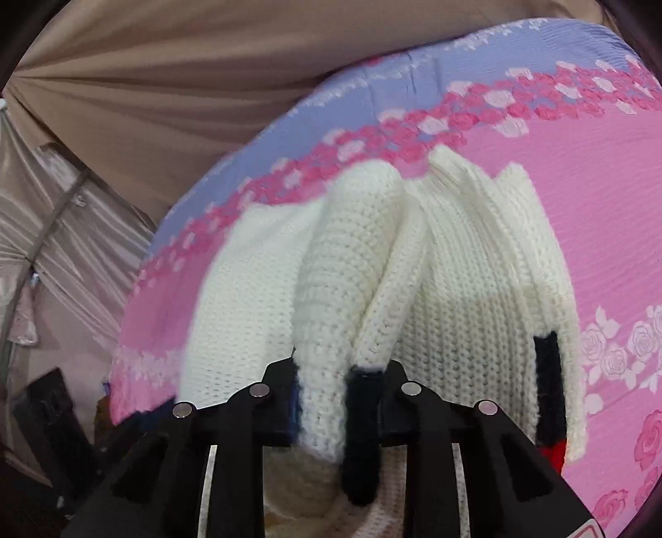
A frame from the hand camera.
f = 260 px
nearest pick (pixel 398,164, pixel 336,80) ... pixel 398,164
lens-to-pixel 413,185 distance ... 18.5 cm
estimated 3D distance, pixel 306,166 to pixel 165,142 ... 56.5 cm
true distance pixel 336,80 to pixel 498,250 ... 48.2 cm
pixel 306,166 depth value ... 32.7 cm
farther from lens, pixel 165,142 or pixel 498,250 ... pixel 165,142
